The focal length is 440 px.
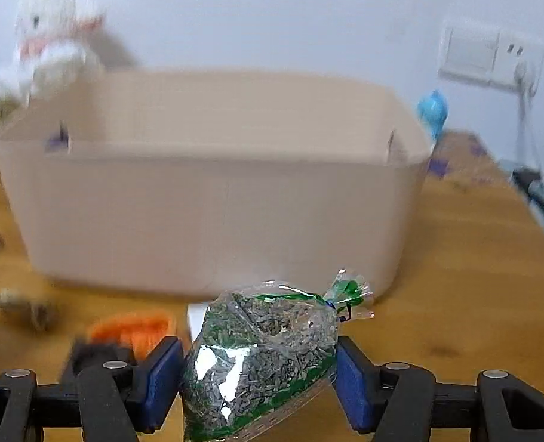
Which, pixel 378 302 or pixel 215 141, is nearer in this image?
pixel 378 302

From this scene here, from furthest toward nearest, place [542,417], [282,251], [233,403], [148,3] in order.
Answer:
[148,3], [282,251], [233,403], [542,417]

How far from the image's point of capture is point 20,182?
0.246m

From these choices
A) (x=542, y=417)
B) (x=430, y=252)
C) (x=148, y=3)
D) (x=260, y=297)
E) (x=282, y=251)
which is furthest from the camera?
(x=148, y=3)

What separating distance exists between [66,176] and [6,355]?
0.126 m

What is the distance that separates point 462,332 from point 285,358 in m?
0.214

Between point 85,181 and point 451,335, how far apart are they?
25.6cm

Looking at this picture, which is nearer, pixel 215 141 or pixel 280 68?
pixel 215 141

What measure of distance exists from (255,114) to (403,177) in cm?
21.5

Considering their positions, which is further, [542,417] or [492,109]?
[492,109]

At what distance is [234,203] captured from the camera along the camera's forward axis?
24.5cm

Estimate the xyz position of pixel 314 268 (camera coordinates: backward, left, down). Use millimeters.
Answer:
(-274, -26, 29)

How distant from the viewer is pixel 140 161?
23.0 cm

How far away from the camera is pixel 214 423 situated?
10.8cm

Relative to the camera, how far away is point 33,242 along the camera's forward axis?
28.0 centimetres

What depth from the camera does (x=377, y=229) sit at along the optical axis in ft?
0.842

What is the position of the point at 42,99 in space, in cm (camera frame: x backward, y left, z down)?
(-32.5, 18.9, -10.3)

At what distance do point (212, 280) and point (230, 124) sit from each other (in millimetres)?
192

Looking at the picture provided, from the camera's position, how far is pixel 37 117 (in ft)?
1.044

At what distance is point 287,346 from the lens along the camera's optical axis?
121 millimetres

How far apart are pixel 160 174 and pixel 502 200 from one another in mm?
394

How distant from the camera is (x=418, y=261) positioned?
356 millimetres

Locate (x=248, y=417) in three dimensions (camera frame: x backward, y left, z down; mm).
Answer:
(-111, 6, 52)
